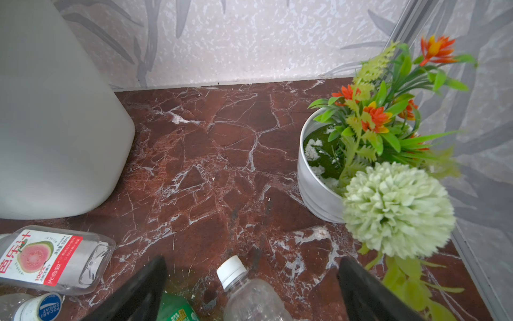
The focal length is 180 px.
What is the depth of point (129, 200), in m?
0.305
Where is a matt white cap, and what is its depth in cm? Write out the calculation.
Pixel: (232, 269)
Edge pixels: (223, 263), (235, 278)
Size in the image = √((235 - 223)² + (278 - 263)²) = 19 px
Physical size ≈ 2.1 cm
Distance from the camera = focal length · physical size / size in the image = 180 · 2.1 / 19 = 19.9 cm
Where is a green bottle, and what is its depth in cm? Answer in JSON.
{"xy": [175, 310], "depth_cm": 19.1}
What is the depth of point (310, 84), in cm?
42.0
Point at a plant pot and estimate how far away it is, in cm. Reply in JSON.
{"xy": [323, 201], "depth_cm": 19.4}
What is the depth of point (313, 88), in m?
0.413
